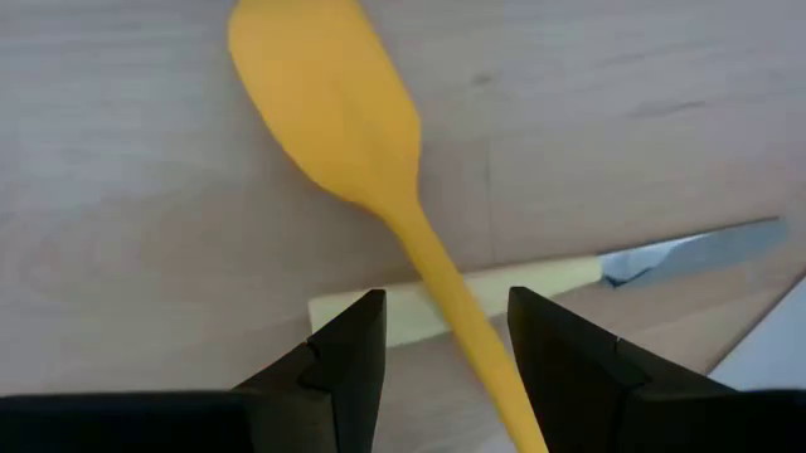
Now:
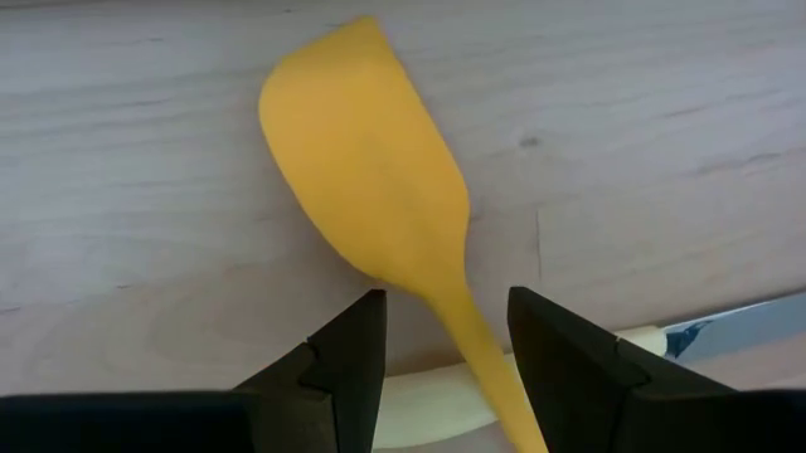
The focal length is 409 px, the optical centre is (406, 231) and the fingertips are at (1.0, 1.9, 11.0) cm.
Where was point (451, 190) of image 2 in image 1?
[405, 124]
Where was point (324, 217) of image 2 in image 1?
[293, 144]
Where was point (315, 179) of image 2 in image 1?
[284, 111]
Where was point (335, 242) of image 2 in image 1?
[305, 166]
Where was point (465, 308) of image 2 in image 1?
[420, 229]
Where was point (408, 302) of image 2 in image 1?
[367, 220]
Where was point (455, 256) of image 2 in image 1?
[409, 179]
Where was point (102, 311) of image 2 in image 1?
[88, 222]
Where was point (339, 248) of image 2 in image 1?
[308, 172]
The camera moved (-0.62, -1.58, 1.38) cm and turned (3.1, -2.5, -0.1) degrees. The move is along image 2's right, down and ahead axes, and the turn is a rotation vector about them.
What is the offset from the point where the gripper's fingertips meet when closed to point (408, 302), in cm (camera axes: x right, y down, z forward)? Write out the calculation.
Match in image 1: (367, 220)
Lens distortion: small
With the camera's turn undone = (367, 220) rotated by (-3.1, 2.5, 0.1) degrees = (385, 242)
Shift in y = 242 - 302 = -60 px
Pixels from centre = 242 - 231 = 11 px
Depth = (focal length * move down - pixels from centre * move ahead) / shift = (409 * (-1.58) - 11 * 1.38) / (-60) = (-646.22 - 15.18) / (-60) = -661.4 / (-60) = 11.0 cm
Right of the camera = (x - centre x) * depth / focal length = (408 - 406) * 11.0 / 409 = 0.1 cm
Down from the camera = (y - centre y) * depth / focal length = (302 - 231) * 11.0 / 409 = 1.9 cm
From the fingertips = (right, down, depth) - fingertips = (0.1, 1.9, 11.0) - (1.0, 1.9, 11.0) = (-0.9, 0.0, 0.0) cm
Between the fingers? yes
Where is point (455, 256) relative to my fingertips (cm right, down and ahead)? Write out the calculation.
Match in image 1: (409, 179)
Lens distortion: small
With the camera's turn undone = (409, 179) rotated by (-3.1, 2.5, 0.1) degrees = (427, 201)
Shift in y = 201 - 256 = -55 px
Pixels from centre = 201 - 231 = -30 px
Depth = (focal length * move down - pixels from centre * move ahead) / shift = (409 * (-1.58) - (-30) * 1.38) / (-55) = (-646.22 - (-41.4)) / (-55) = -604.82 / (-55) = 11.0 cm
Right of the camera = (x - centre x) * depth / focal length = (455 - 406) * 11.0 / 409 = 1.3 cm
Down from the camera = (y - centre y) * depth / focal length = (256 - 231) * 11.0 / 409 = 0.7 cm
From the fingertips = (right, down, depth) - fingertips = (1.3, 0.7, 11.0) - (1.0, 1.9, 11.0) = (0.3, -1.2, 0.0) cm
Between the fingers? maybe
